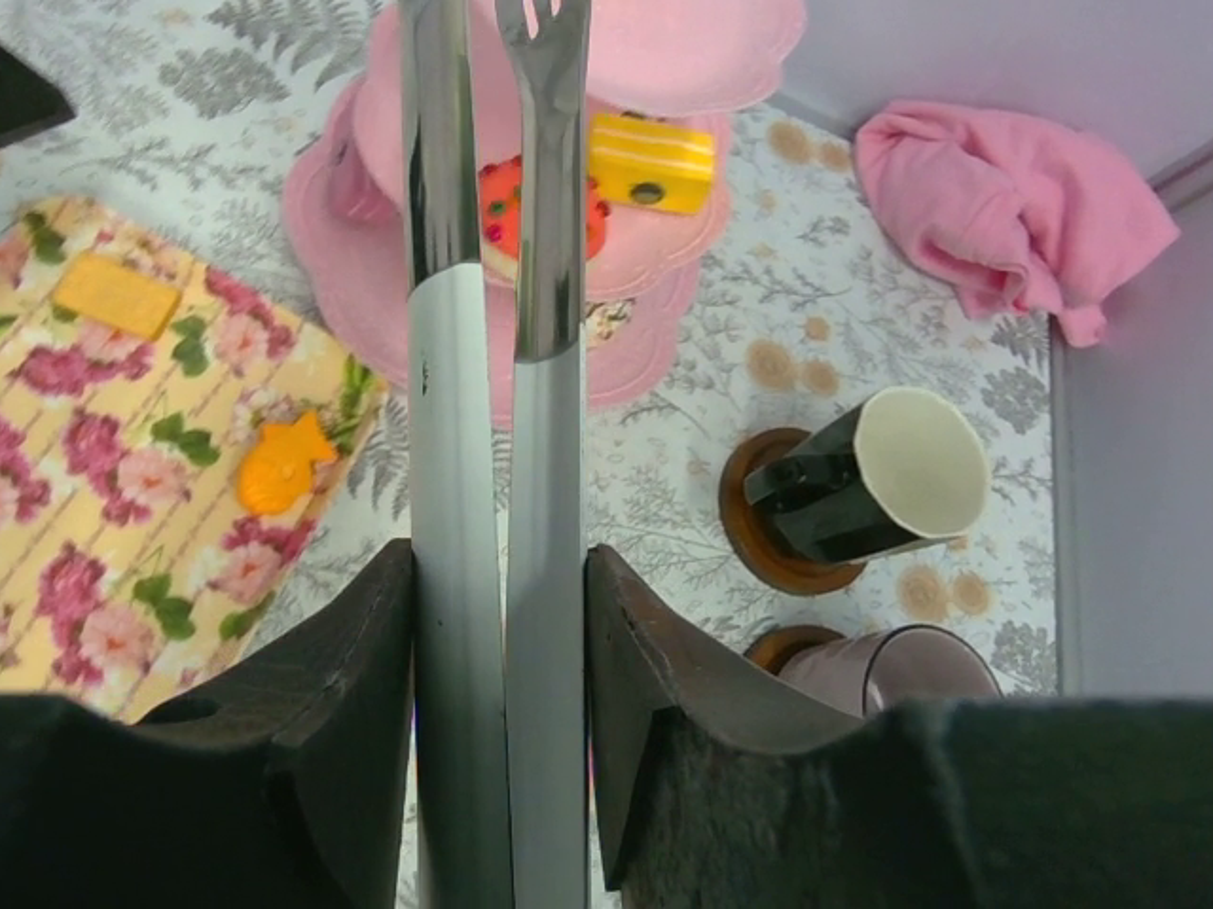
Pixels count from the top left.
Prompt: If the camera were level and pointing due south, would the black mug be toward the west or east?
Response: West

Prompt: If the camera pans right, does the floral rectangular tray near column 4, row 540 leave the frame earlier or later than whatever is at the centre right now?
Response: Earlier

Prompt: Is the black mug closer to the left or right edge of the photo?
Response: Right

